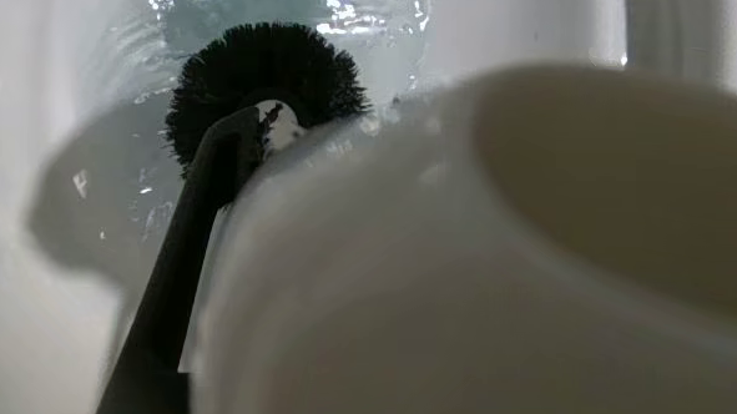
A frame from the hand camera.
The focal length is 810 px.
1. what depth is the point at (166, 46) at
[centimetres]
35.7 centimetres
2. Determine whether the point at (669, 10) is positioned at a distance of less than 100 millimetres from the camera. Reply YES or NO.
NO
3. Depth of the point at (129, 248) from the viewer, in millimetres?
356 millimetres
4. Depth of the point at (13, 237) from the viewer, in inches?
12.8 inches
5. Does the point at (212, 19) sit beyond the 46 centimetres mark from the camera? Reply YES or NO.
NO
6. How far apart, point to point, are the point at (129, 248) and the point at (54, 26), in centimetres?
10.4 centimetres
